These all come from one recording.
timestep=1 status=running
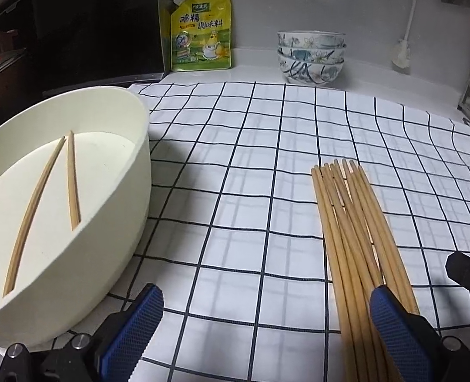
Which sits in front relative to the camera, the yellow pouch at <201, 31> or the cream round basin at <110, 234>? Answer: The cream round basin.
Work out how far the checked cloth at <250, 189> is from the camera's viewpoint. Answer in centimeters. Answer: 24.7 cm.
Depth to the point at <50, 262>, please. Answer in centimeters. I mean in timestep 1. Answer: 10.1 cm.
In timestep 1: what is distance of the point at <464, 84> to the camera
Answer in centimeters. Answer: 41.0 cm.
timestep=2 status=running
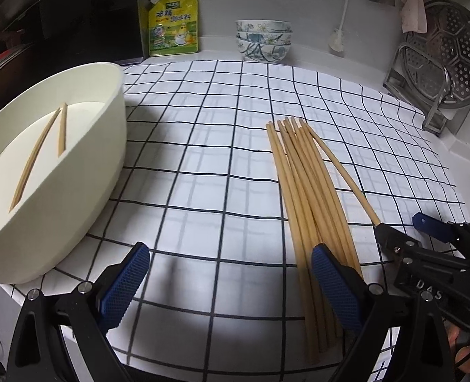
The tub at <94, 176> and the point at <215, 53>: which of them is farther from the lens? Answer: The point at <215, 53>.
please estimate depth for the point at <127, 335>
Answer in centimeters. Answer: 9.5 cm.
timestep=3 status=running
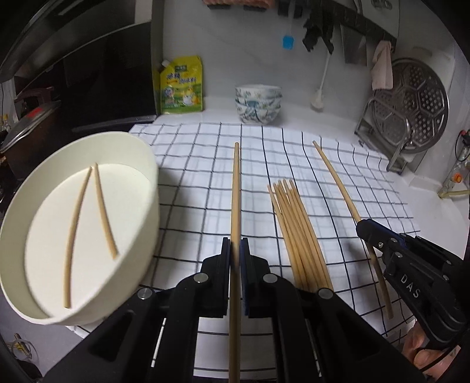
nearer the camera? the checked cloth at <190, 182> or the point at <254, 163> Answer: The checked cloth at <190, 182>.
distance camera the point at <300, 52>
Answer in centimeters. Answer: 36.0 cm.
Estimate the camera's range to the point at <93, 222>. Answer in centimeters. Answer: 17.8 cm.
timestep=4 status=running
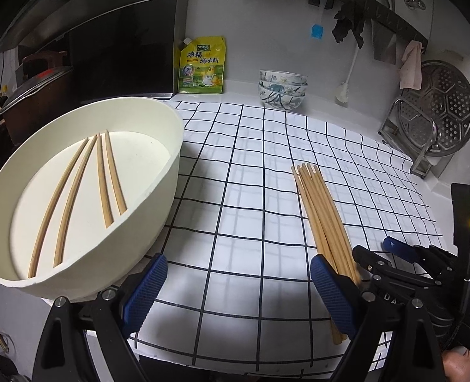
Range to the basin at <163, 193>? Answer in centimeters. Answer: 13.4 cm.
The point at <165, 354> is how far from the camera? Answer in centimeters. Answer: 9.7 cm.
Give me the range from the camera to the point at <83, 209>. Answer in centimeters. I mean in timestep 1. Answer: 20.3 cm.
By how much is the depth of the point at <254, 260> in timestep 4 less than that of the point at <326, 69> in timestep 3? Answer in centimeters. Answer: 21.4 cm.
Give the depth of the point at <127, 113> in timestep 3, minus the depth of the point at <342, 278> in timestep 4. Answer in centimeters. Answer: 34.6 cm.
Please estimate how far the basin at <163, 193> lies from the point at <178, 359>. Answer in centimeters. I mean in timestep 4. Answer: 12.6 cm.
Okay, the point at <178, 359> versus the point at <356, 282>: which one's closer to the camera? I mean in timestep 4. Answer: The point at <178, 359>.
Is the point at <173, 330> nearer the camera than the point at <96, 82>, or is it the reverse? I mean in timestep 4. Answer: The point at <173, 330>.
